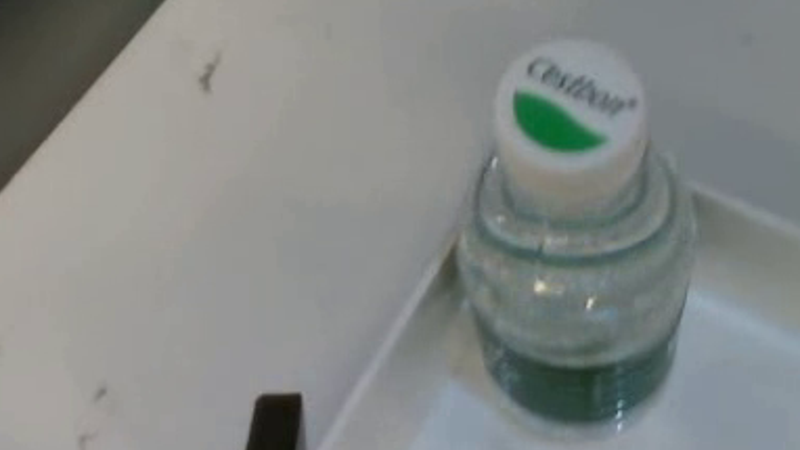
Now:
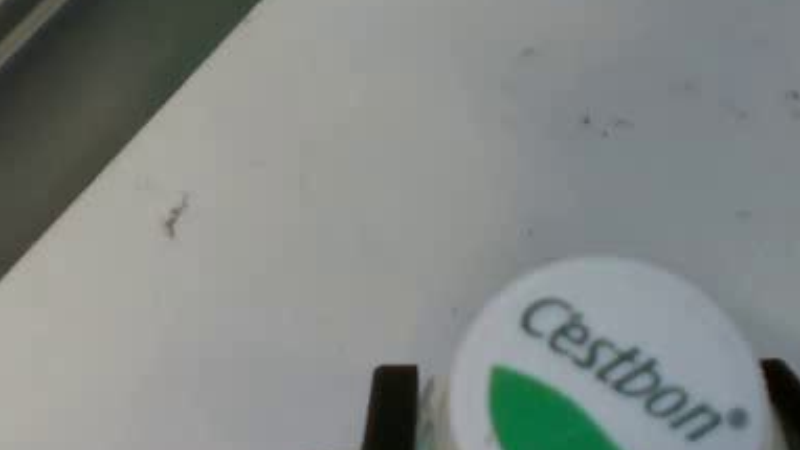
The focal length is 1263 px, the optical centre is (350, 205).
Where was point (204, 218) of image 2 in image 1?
[234, 74]
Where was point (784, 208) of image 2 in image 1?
[785, 34]
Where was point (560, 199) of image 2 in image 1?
[574, 38]
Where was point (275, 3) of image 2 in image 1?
out of view
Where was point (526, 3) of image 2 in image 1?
out of view
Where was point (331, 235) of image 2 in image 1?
[358, 83]
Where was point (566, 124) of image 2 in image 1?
out of view
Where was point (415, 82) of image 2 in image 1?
out of view
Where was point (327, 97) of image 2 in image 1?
out of view
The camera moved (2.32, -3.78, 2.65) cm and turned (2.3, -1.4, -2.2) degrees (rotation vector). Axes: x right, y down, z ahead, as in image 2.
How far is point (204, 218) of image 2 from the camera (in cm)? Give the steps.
In image 1: (234, 74)
Lens distortion: small
Corrected for the turn = (234, 74) rotated by (-2.3, 1.4, 2.2) degrees = (270, 122)
Parallax in y = 122 - 218 = -96 px
Pixels from centre = 122 - 205 = -83 px
Depth = (focal length * move down - pixels from centre * move ahead) / parallax = (1263 * (-3.78) - (-83) * 2.65) / (-96) = (-4774.14 - (-219.95)) / (-96) = -4554.19 / (-96) = 47.4 cm
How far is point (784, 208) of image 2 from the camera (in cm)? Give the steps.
In image 1: (785, 34)
Lens distortion: small
Corrected for the turn = (785, 34) rotated by (-2.3, 1.4, 2.2) degrees = (823, 102)
Parallax in y = 102 - 208 = -106 px
Pixels from centre = 102 - 205 = -103 px
Depth = (focal length * move down - pixels from centre * move ahead) / parallax = (1263 * (-3.78) - (-103) * 2.65) / (-106) = (-4774.14 - (-272.95)) / (-106) = -4501.19 / (-106) = 42.5 cm
